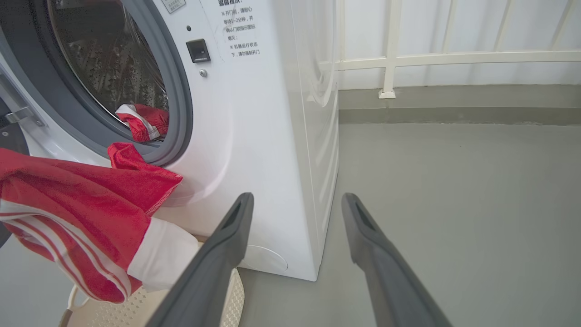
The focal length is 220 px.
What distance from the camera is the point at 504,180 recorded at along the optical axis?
629 mm

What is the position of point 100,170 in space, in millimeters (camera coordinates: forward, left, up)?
(270, 234, 13)

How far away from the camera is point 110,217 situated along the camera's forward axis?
0.254 metres

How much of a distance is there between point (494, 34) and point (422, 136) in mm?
482

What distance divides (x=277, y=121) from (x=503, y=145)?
3.023 feet

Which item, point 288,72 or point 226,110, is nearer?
point 288,72

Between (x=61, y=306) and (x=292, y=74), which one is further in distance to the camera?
(x=61, y=306)

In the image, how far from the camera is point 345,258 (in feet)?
1.712

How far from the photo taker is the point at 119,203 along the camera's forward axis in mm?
267

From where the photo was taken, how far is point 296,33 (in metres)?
0.229

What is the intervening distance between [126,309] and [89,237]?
341 millimetres

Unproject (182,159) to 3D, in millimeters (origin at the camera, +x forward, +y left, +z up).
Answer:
(351, 169, 34)

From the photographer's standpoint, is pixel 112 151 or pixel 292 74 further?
pixel 112 151

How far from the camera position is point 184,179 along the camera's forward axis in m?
0.379

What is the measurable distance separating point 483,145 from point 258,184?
876mm

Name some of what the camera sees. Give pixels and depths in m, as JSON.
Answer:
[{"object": "cream railing", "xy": [454, 58], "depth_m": 0.872}]

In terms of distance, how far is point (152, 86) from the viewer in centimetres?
63.5

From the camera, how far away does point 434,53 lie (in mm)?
895
